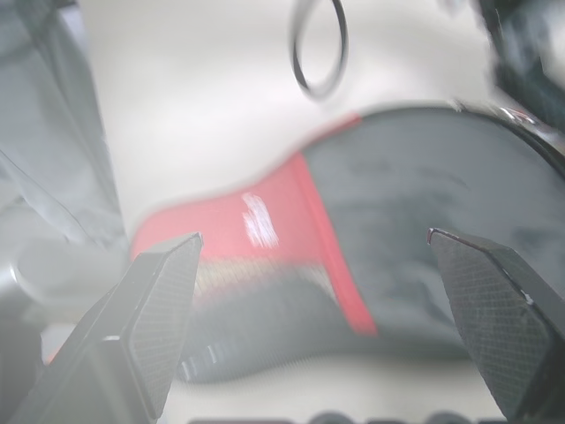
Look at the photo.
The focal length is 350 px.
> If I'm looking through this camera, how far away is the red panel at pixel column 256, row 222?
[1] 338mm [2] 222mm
[2] 222mm
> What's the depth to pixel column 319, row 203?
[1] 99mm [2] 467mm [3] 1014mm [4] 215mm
[4] 215mm
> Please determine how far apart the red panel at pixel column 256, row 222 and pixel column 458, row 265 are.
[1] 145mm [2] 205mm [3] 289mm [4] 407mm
[1] 145mm
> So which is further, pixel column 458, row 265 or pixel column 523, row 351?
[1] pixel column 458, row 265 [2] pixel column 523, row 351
[1] pixel column 458, row 265
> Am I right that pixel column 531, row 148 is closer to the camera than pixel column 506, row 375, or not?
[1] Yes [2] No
[2] No
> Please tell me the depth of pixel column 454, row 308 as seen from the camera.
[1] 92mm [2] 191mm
[1] 92mm
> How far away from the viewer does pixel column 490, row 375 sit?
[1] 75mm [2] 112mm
[1] 75mm
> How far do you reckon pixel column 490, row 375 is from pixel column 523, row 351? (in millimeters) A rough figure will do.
14mm
